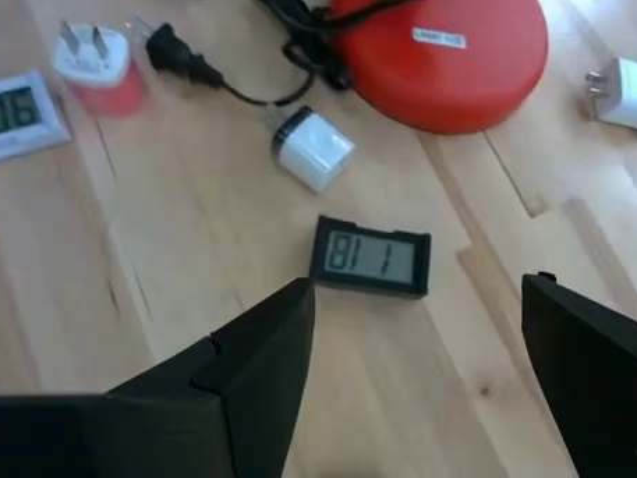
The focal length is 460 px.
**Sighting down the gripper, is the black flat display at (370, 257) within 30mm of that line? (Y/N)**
N

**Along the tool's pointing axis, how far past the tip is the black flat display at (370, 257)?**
128mm along the approach axis.

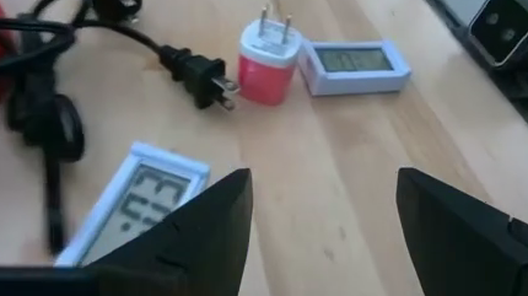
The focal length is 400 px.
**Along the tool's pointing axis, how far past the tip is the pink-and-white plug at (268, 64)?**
97mm along the approach axis.

